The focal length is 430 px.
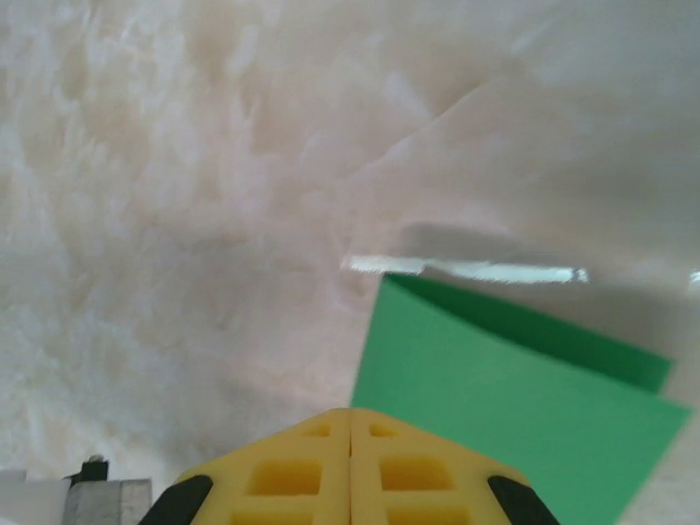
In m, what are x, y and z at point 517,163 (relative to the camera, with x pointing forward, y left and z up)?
(0.140, -0.055, 0.034)

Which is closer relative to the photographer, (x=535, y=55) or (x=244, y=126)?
(x=535, y=55)

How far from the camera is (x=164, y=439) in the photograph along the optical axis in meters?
0.258

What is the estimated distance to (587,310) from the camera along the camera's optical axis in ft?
0.440

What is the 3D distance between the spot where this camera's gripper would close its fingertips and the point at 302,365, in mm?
106

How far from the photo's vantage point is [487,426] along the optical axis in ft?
0.480

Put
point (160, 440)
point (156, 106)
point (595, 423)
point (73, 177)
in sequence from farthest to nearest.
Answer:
point (73, 177)
point (160, 440)
point (156, 106)
point (595, 423)

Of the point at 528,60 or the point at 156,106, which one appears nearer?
the point at 528,60

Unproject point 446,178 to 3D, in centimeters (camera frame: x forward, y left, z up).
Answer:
(15.3, -3.4, 3.1)

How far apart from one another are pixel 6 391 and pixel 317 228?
0.373 metres

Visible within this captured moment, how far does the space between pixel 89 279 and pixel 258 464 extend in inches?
10.72

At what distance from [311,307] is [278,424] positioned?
0.063 meters

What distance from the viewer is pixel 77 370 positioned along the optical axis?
0.307 meters

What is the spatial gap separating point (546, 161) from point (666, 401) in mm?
77

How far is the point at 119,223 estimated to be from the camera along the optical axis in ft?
0.860

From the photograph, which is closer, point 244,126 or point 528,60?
point 528,60

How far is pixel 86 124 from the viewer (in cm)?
27.2

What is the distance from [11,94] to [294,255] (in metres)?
0.295

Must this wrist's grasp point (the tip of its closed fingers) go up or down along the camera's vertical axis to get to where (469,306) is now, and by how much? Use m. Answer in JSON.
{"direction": "up", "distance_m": 0.021}

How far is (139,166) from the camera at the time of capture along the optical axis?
24.7cm

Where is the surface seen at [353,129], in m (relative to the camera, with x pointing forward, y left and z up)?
(0.171, -0.001, 0.055)

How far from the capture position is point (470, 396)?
14.8 centimetres

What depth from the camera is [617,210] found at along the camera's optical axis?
0.127 m

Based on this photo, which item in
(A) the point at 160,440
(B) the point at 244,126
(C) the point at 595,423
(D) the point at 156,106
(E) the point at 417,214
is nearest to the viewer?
(C) the point at 595,423

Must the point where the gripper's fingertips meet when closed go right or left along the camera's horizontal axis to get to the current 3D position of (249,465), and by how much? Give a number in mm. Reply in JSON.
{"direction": "left", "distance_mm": 17}

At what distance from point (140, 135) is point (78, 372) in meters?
0.181

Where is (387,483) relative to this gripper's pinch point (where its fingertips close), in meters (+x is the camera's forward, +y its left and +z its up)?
(-0.023, -0.005, 0.000)
